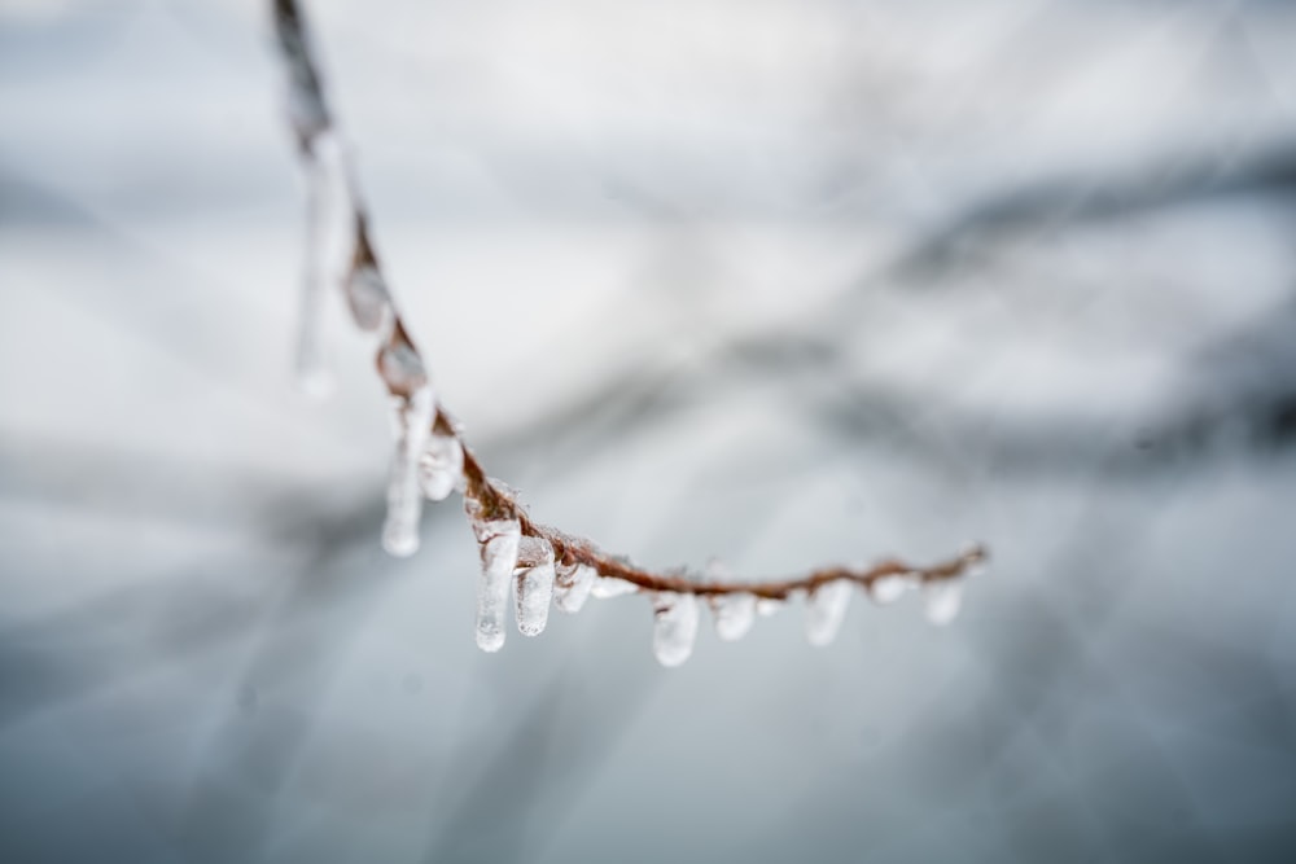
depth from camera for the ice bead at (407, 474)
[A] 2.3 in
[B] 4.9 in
[B] 4.9 in
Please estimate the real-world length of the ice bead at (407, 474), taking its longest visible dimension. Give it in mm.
24 mm
